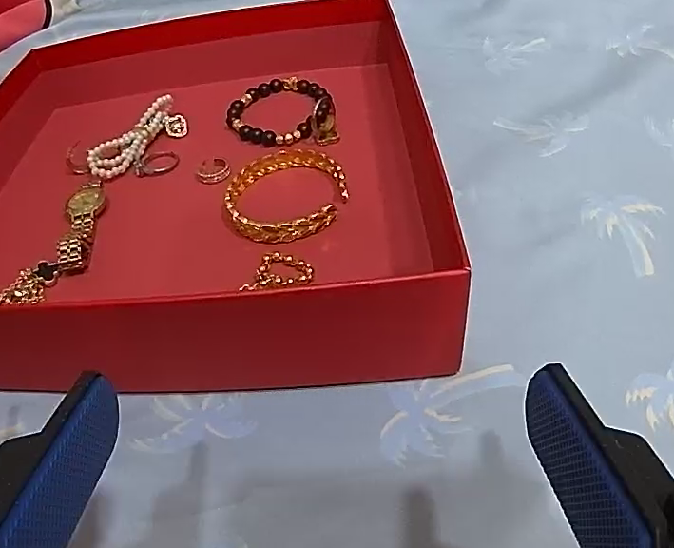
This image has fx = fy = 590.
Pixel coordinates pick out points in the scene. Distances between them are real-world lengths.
Now find how far the point at (482,439) is from the point at (277,474).
Best guess: 2.6 inches.
What's the 3D distance the point at (238,512) to the point at (586,114)?
I get 10.3 inches.
From the camera, how far is the point at (165,253)?
The point at (165,253) sits about 10.0 inches away.
Is the point at (277,474) or is the point at (552,277) the farther one from the camera?
It's the point at (552,277).
Need depth of the point at (238,512) from the camera.
The camera is 6.7 inches from the point at (238,512).
closer to camera: the point at (564,194) or the point at (482,439)?
The point at (482,439), by the look of it.
